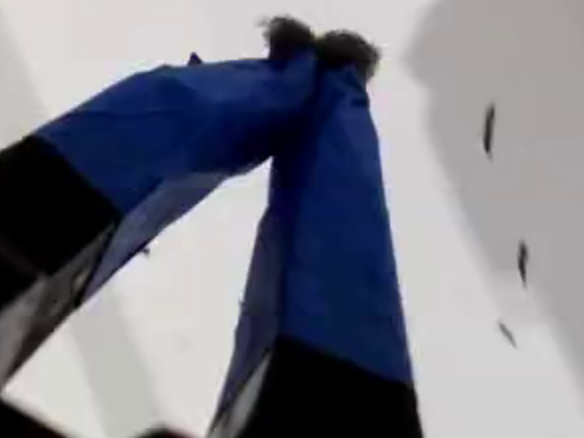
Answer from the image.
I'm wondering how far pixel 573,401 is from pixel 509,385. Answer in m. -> 0.016m
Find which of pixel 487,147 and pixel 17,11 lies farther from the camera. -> Pixel 17,11
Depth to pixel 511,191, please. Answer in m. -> 0.244m
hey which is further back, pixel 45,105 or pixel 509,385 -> Pixel 45,105
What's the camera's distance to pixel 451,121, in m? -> 0.249m
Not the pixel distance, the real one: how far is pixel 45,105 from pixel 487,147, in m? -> 0.162m
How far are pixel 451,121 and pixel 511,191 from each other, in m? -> 0.023m
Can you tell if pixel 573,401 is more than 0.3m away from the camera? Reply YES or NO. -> NO
